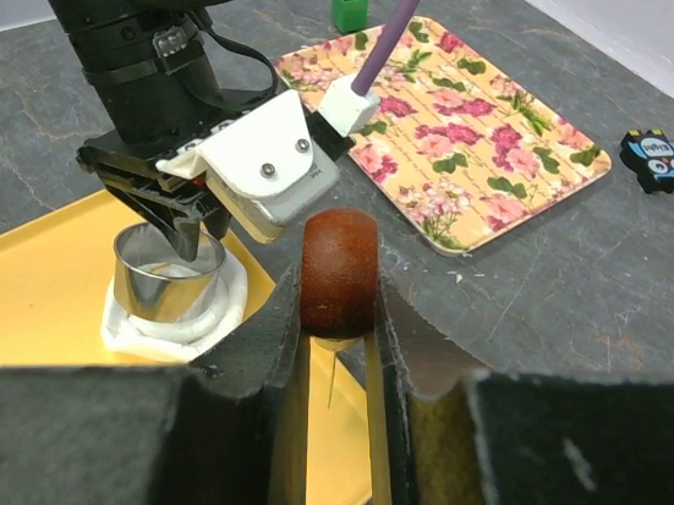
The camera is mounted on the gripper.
width of the brown knob at (341, 235): 0.015 m
est. length of the brown knob at (341, 235): 0.026 m
